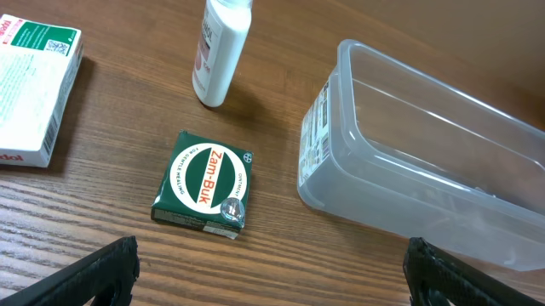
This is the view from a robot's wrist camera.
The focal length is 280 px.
> Is the small white bottle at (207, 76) on the gripper's right or left side?
left
> Determine whether the gripper is lined up with the green Zam-Buk box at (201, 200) to a tolerance of 50 mm.
No.
> How far forward until the jaws are level with the green Zam-Buk box, in millimeters?
84
> Work out how far the gripper fingertips are from the printed label at (312, 150). (Unit: millimeters)
143
> How far must the end effector move forward until its tips are level with the small white bottle, in millimeters?
175
> Is it an upward or downward move in the gripper's image to point at the small white bottle?
up
